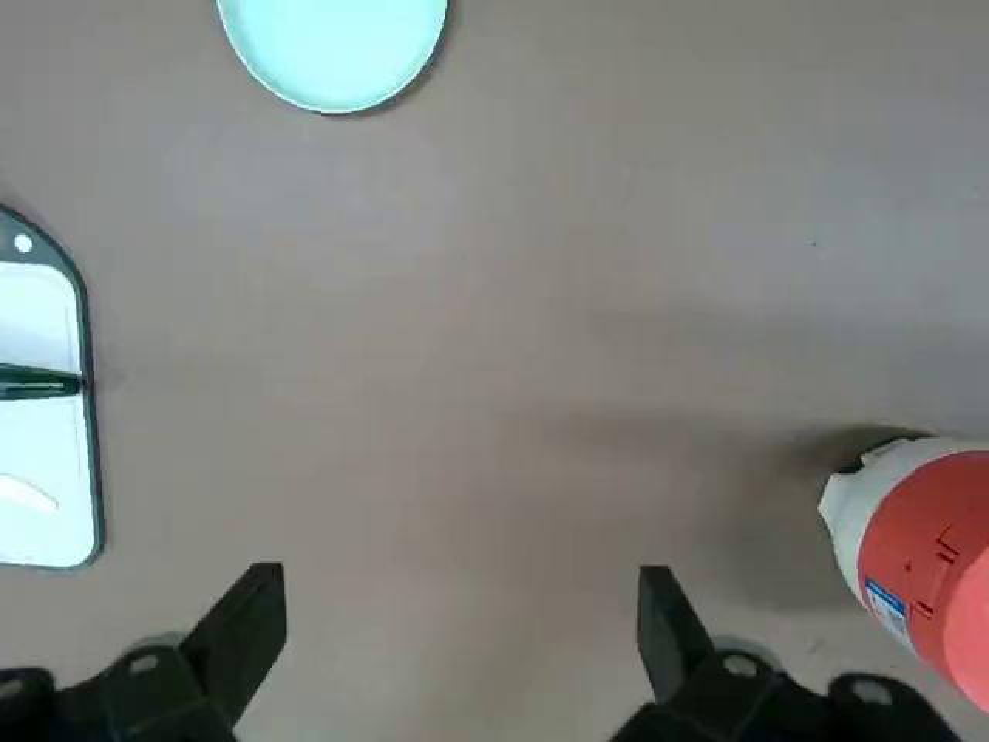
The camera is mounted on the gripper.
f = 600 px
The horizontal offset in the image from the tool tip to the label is 30 centimetres to the right.
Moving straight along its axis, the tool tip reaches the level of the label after 28 centimetres.
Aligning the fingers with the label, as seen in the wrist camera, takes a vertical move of 15 centimetres down.
